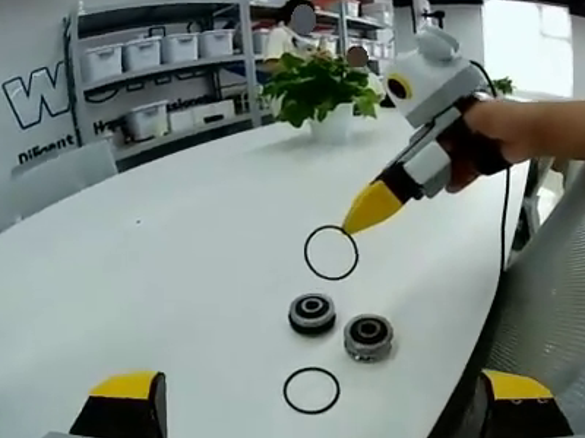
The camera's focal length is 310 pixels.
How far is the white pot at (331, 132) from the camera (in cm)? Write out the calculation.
Real span ≈ 12.4 cm
Edge pixels: (310, 123), (350, 123)
Span in pixels = 350 − 310 = 40 px
Distance = focal length × real span / span in pixels = 310 × 12.4 / 40 = 96.1 cm
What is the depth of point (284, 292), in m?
0.33
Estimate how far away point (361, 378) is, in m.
0.23
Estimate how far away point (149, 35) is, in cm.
193.0
